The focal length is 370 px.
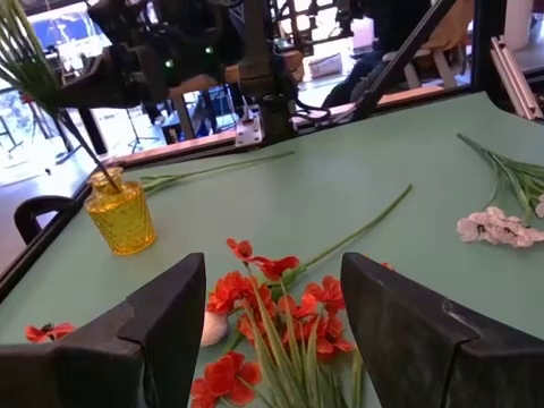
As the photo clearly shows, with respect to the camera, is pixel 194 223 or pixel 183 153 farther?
pixel 183 153

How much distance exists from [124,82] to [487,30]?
0.578m

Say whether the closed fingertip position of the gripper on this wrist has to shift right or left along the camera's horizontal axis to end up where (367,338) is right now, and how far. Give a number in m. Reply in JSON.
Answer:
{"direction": "right", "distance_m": 0.023}

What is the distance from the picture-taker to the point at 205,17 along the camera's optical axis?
0.431m

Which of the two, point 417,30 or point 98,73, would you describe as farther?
point 417,30

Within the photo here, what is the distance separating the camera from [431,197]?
42.9 centimetres

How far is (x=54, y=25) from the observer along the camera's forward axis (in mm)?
3373

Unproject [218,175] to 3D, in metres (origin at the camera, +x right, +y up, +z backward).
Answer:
(-0.092, 0.048, -0.614)

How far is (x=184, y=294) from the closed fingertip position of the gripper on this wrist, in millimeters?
37

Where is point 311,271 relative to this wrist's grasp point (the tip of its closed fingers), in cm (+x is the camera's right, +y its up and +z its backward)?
(3.6, -4.5, -24.7)

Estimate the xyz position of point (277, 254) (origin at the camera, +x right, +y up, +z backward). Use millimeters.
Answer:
(4, -53, -390)

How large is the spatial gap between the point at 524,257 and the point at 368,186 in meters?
0.192

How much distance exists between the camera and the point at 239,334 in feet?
0.970

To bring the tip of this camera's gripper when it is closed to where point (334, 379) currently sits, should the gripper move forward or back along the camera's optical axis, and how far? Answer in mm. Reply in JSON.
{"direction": "forward", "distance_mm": 136}

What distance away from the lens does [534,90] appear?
26.42 inches

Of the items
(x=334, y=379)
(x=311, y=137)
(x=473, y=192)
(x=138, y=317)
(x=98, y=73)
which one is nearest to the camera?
(x=138, y=317)

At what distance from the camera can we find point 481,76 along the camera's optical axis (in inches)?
25.85

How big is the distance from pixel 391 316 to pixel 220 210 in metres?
0.433

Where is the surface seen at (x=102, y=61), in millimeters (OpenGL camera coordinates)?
(-177, 148, -368)

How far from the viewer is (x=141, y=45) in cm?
37.0

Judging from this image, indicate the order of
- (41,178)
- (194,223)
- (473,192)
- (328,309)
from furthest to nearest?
(41,178), (194,223), (473,192), (328,309)

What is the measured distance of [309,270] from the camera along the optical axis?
359 millimetres

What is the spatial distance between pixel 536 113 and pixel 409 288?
63.1 cm

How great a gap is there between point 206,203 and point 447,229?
1.016ft

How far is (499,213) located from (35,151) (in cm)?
454.1

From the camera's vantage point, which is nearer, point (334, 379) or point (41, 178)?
point (334, 379)

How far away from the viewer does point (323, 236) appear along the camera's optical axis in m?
0.404
